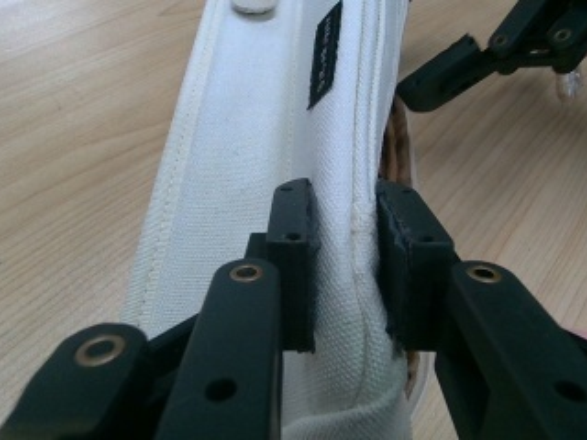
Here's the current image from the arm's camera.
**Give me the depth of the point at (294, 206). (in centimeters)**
9.7 centimeters

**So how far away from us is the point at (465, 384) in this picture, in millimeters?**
70 millimeters

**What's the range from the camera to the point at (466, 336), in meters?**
0.066 meters

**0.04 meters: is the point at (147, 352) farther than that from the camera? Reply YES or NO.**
YES

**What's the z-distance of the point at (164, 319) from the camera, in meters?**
0.152 meters

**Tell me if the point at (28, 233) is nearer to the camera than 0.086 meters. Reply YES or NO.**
NO

